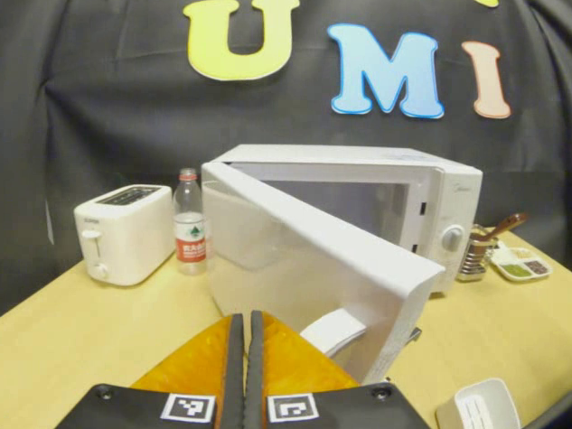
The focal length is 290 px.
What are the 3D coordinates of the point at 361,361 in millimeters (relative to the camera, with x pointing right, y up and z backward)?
(41, -86, -128)

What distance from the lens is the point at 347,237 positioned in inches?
5.99

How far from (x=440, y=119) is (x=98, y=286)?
3.368 ft

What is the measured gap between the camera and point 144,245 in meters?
0.537

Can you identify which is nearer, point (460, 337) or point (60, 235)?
point (460, 337)

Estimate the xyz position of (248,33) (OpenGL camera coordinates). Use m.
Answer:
(-0.091, 0.590, -0.678)

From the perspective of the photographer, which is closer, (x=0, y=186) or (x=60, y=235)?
(x=0, y=186)

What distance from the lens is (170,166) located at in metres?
0.784

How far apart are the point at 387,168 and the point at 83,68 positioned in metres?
0.950

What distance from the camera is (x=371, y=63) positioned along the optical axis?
27.73 inches

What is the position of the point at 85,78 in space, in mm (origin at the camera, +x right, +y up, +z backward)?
(-635, 486, -660)

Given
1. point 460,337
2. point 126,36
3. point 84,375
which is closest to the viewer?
point 84,375

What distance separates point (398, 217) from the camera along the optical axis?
462 mm

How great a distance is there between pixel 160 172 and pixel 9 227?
0.541 metres

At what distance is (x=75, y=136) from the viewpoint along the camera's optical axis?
72.2 cm

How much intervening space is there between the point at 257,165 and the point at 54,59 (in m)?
0.936

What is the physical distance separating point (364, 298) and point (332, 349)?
30 millimetres

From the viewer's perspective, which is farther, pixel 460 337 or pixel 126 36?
pixel 126 36

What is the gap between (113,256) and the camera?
1.556ft

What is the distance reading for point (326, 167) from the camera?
40.6 centimetres

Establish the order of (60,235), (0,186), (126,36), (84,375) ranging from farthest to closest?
(60,235), (126,36), (0,186), (84,375)

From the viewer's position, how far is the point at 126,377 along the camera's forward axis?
0.945 ft

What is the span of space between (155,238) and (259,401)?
1.904 feet
